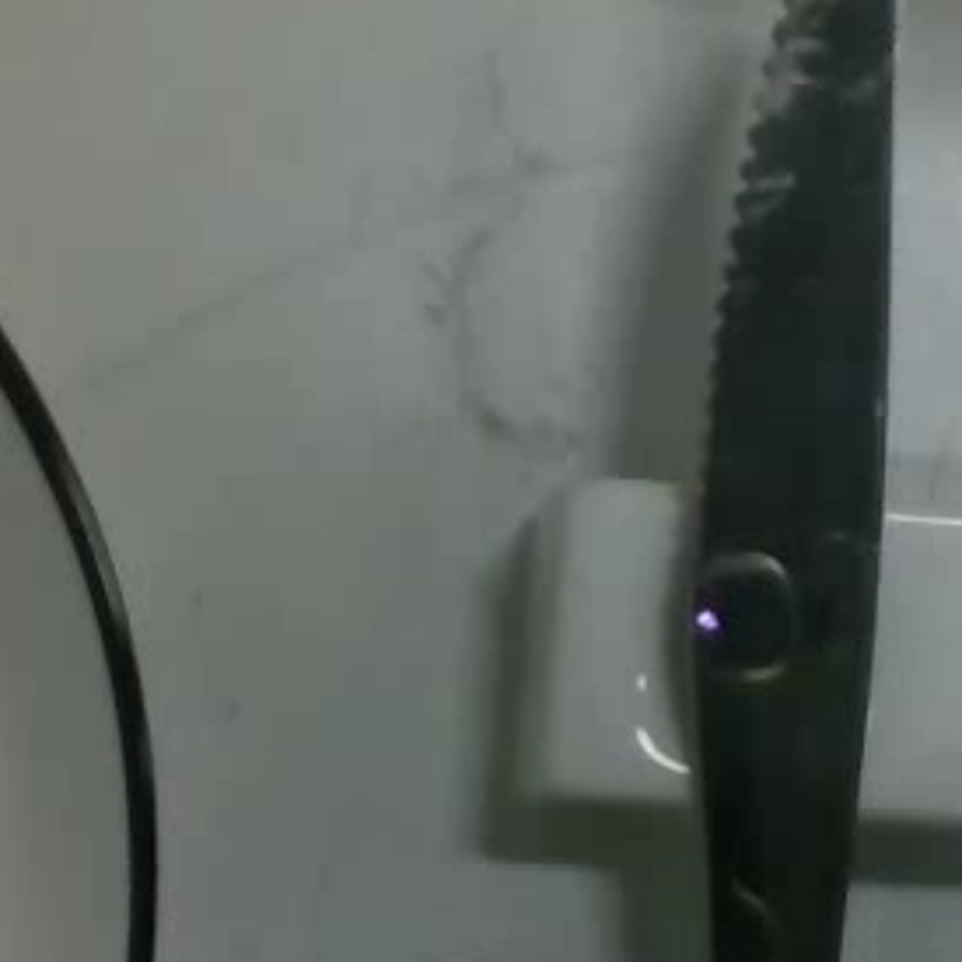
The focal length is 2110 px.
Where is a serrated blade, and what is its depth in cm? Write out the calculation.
Pixel: (799, 365)
Edge pixels: (693, 620), (871, 631)
Apparent size = sqrt((871 - 693)^2 + (631 - 620)^2) = 178 px
True size: about 1.6 cm
Distance from the camera = focal length * true size / apparent size = 2110 * 1.6 / 178 = 19.0 cm
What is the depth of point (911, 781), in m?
0.196
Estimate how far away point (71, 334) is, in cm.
21.1
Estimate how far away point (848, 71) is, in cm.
18.7
